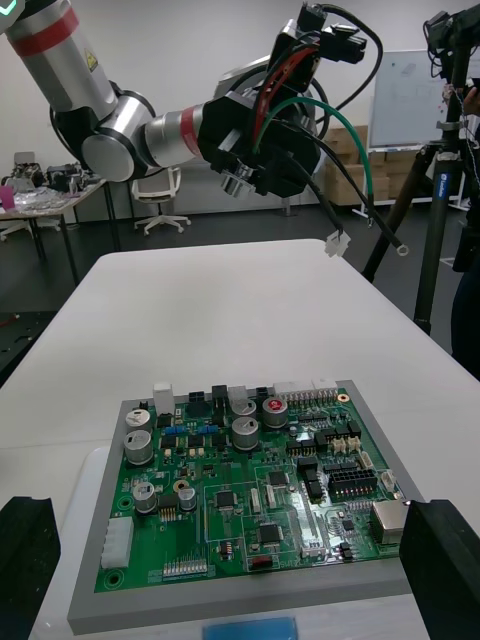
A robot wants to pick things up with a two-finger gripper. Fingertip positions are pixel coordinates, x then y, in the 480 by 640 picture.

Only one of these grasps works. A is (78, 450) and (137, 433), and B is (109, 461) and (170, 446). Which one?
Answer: B

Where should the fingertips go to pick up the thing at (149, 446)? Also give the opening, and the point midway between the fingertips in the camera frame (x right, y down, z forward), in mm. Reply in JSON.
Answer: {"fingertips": [[110, 462], [169, 444]], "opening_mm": 40, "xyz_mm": [-62, 88, 261]}

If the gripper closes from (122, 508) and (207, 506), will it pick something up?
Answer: Yes

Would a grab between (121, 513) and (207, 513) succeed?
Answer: No

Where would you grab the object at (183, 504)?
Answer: [[109, 497], [224, 504]]

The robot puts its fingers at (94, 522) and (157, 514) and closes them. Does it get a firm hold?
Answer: No

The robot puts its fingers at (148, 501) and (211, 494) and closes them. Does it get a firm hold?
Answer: No

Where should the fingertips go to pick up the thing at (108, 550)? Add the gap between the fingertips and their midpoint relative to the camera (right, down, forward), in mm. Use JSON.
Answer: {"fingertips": [[86, 547], [152, 543]], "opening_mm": 35, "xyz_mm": [-61, 119, 206]}

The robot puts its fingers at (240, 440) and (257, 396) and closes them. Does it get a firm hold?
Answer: No

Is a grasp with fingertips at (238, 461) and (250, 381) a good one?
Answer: Yes

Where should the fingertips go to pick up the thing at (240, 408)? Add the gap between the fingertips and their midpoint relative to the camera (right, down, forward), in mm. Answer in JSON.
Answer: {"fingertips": [[230, 382], [258, 459]], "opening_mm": 86, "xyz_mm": [6, 70, 289]}

